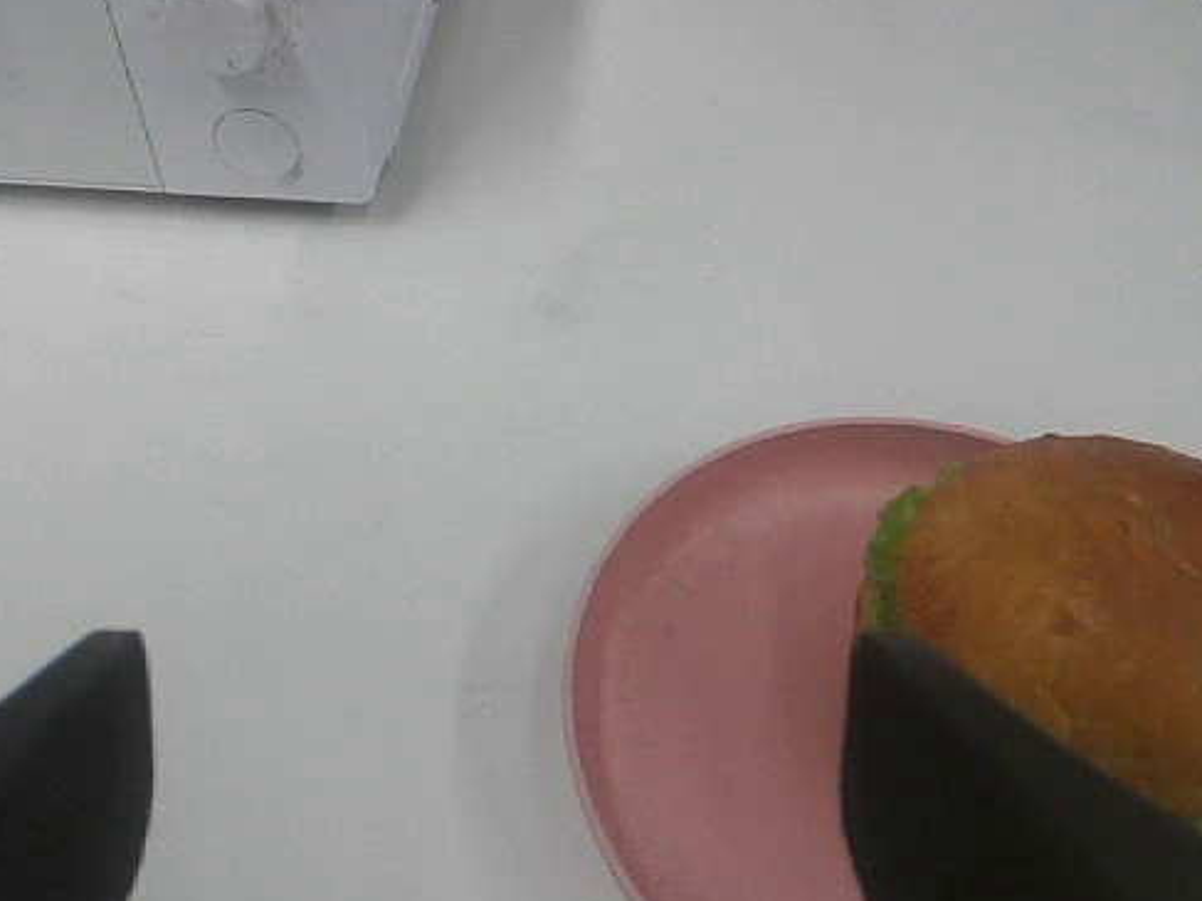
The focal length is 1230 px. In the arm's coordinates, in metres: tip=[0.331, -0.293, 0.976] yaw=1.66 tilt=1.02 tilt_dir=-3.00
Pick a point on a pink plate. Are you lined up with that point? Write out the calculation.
Pink plate: at (707, 670)
Going straight down, the gripper lands: below the image
Error right in the image ~ 0.048 m
Error up in the image ~ 0.114 m
Image right, in the arm's axes = (cos(yaw), sin(yaw)) = (cos(1.66), sin(1.66)) = (-0.089, 0.996)
Image up, in the arm's axes = (-sin(yaw), cos(yaw)) = (-0.996, -0.089)
Move = error right * image right + error up * image up = 0.048 * (-0.089, 0.996) + 0.114 * (-0.996, -0.089) = (-0.118, 0.038) m
Goal = tip + move = (0.331, -0.293) + (-0.118, 0.038) = (0.213, -0.255) m
Distance to move = sqrt((-0.118)**2 + 0.038**2) = 0.124 m
Lined up (within 0.02 m)? 0.124 >= 0.02, so no
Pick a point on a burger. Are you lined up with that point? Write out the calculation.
Burger: at (1102, 578)
Going straight down, the gripper lands: below the image
Error right in the image ~ 0.122 m
Error up in the image ~ 0.082 m
Image right, in the arm's axes = (cos(yaw), sin(yaw)) = (cos(1.66), sin(1.66)) = (-0.089, 0.996)
Image up, in the arm's axes = (-sin(yaw), cos(yaw)) = (-0.996, -0.089)
Move = error right * image right + error up * image up = 0.122 * (-0.089, 0.996) + 0.082 * (-0.996, -0.089) = (-0.093, 0.114) m
Goal = tip + move = (0.331, -0.293) + (-0.093, 0.114) = (0.238, -0.179) m
Distance to move = sqrt((-0.093)**2 + 0.114**2) = 0.147 m
Lined up (within 0.02 m)? 0.147 >= 0.02, so no
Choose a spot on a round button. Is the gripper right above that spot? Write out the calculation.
Round button: at (257, 144)
Going straight down, the gripper lands: below the image
Error right in the image ~ -0.114 m
Error up in the image ~ 0.346 m
Image right, in the arm's axes = (cos(yaw), sin(yaw)) = (cos(1.66), sin(1.66)) = (-0.089, 0.996)
Image up, in the arm's axes = (-sin(yaw), cos(yaw)) = (-0.996, -0.089)
Move = error right * image right + error up * image up = -0.114 * (-0.089, 0.996) + 0.346 * (-0.996, -0.089) = (-0.334, -0.144) m
Goal = tip + move = (0.331, -0.293) + (-0.334, -0.144) = (-0.003, -0.437) m
Distance to move = sqrt((-0.334)**2 + (-0.144)**2) = 0.364 m
Lined up (within 0.02 m)? 0.364 >= 0.02, so no
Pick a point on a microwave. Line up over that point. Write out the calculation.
Microwave: at (132, 20)
Going straight down, the gripper lands: below the image
Error right in the image ~ -0.150 m
Error up in the image ~ 0.354 m
Image right, in the arm's axes = (cos(yaw), sin(yaw)) = (cos(1.66), sin(1.66)) = (-0.089, 0.996)
Image up, in the arm's axes = (-sin(yaw), cos(yaw)) = (-0.996, -0.089)
Move = error right * image right + error up * image up = -0.150 * (-0.089, 0.996) + 0.354 * (-0.996, -0.089) = (-0.339, -0.181) m
Goal = tip + move = (0.331, -0.293) + (-0.339, -0.181) = (-0.008, -0.474) m
Distance to move = sqrt((-0.339)**2 + (-0.181)**2) = 0.384 m
Already lined up (within 0.02 m)? 0.384 >= 0.02, so no
